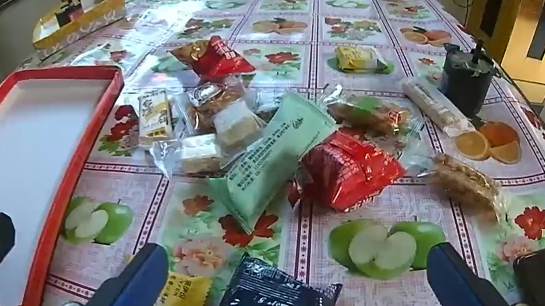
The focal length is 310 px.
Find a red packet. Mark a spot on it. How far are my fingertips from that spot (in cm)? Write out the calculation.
Where the fingertips would meet: pixel (295, 239), depth ~ 13.1 cm
Red packet: pixel (349, 169), depth ~ 17.6 cm
Forward = object depth - fingertip depth = 17.6 - 13.1 = 4.5 cm
Right of the fingertips ~ 3.1 cm
Down from the fingertips ~ -2.9 cm
Straight-line distance = sqrt(forward**2 + right**2 + down**2) = sqrt(4.5**2 + 3.1**2 + (-2.9)**2) = 6.2 cm
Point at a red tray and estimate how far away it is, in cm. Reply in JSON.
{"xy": [51, 180], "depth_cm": 21.8}
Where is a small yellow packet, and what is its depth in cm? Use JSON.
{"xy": [178, 304], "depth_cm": 15.9}
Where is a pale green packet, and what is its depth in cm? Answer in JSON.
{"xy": [272, 157], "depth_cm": 22.7}
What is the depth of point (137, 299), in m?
0.078
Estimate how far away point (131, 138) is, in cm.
27.5
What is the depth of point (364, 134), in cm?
27.3
